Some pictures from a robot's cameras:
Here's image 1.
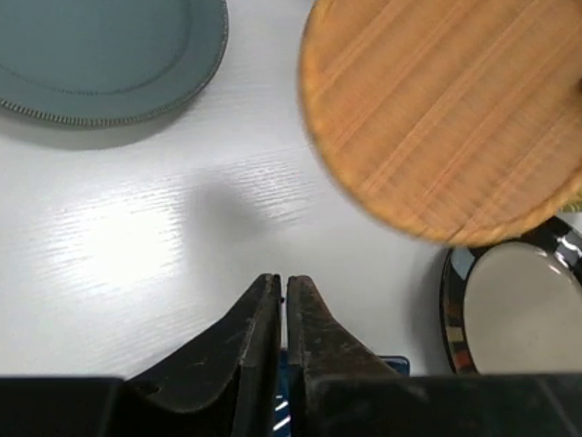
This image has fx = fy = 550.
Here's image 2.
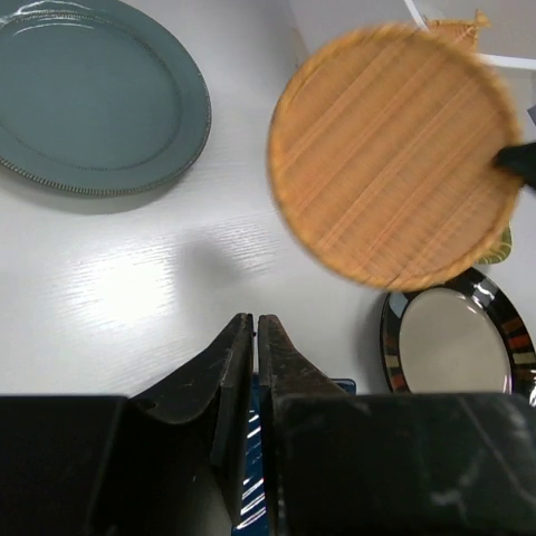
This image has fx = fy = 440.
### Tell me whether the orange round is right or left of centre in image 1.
right

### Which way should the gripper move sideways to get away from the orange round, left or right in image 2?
left

